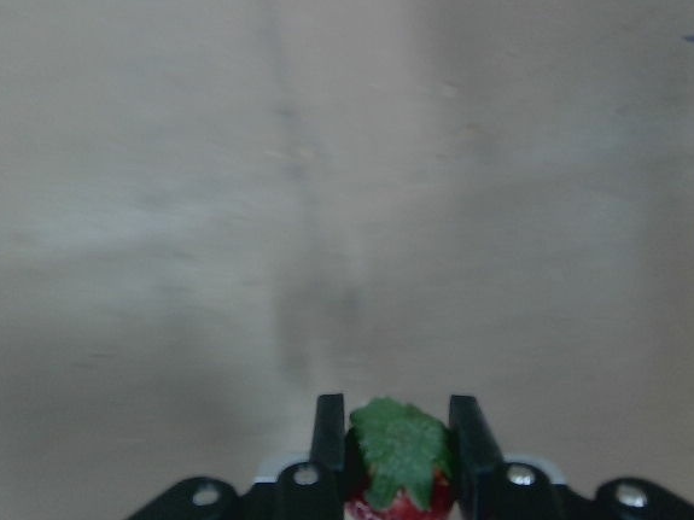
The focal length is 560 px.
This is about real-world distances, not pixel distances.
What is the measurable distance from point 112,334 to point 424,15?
16.3cm

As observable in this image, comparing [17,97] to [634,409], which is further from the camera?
[634,409]

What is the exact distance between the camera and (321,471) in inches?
4.58

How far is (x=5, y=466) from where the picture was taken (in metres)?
0.212

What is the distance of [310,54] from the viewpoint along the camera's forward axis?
19.9 cm

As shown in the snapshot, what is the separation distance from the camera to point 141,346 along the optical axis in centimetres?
20.9

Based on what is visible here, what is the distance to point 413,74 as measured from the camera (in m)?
0.201

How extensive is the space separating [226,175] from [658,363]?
0.181 m

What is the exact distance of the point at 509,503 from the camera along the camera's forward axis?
0.105 metres

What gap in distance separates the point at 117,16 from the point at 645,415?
248 millimetres

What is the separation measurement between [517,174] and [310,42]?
0.292 feet

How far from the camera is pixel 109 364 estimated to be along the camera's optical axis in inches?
8.23

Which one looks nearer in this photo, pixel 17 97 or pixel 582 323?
pixel 17 97

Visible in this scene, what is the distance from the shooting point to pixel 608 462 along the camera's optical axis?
22.4 centimetres

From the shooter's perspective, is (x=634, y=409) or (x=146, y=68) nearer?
(x=146, y=68)

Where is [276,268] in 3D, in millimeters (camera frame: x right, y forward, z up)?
(-26, 207, -3)

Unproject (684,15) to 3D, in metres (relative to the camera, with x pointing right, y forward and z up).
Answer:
(0.124, 0.204, 0.090)

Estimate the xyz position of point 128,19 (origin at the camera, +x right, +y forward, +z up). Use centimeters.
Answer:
(-7.7, 19.4, 8.4)

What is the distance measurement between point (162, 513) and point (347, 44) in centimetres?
16.0

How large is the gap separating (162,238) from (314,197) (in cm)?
5.8

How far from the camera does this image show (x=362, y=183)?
205 mm
